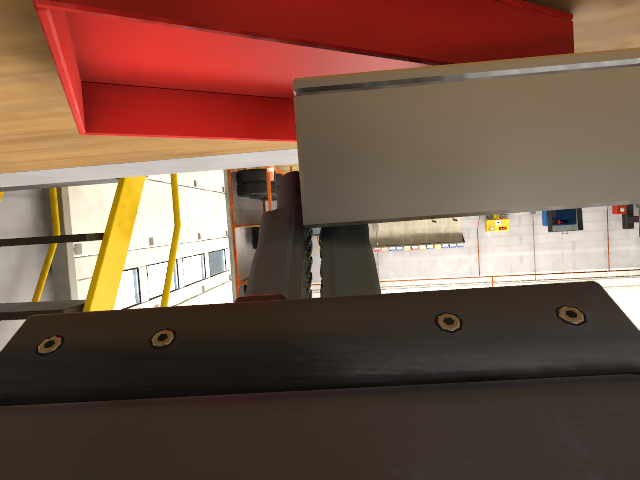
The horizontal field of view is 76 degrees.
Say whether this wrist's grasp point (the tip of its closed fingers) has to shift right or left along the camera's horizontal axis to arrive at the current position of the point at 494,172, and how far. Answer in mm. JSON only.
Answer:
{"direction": "right", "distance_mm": 47}

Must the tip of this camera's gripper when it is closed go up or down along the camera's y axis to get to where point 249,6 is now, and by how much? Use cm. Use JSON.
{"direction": "up", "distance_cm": 6.6}

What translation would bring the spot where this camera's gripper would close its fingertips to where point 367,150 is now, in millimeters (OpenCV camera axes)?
(14, -5, -55)

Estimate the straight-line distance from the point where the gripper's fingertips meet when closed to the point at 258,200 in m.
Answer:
7.26

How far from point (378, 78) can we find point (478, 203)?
42 mm

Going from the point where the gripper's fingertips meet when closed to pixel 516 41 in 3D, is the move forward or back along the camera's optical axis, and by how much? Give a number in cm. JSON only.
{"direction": "forward", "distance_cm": 5.0}

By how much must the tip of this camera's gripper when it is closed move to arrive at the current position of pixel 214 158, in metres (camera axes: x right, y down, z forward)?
(-0.164, -0.109, 0.481)

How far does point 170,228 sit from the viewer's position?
3.79 meters

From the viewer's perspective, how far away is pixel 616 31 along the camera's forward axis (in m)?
0.26

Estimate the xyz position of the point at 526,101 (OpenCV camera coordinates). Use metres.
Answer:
(0.053, -0.036, 0.106)

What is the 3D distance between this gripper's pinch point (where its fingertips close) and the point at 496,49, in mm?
126

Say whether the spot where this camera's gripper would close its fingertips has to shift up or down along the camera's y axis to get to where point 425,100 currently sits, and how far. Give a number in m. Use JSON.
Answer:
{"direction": "up", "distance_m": 0.018}

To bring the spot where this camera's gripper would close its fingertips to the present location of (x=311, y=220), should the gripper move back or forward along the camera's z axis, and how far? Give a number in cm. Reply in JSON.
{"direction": "back", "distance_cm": 5.3}

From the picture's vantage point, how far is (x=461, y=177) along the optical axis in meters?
0.11

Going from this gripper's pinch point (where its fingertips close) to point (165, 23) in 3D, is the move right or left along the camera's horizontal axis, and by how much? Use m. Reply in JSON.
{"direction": "left", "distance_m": 0.050}

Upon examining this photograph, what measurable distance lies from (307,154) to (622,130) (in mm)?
82

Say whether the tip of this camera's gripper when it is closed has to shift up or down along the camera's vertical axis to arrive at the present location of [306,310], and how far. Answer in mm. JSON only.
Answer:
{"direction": "down", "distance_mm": 32}

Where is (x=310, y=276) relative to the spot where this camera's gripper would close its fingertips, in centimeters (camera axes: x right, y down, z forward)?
(-0.1, 3.0, -3.6)

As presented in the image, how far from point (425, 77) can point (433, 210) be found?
3.5 cm

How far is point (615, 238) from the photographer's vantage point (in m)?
8.17
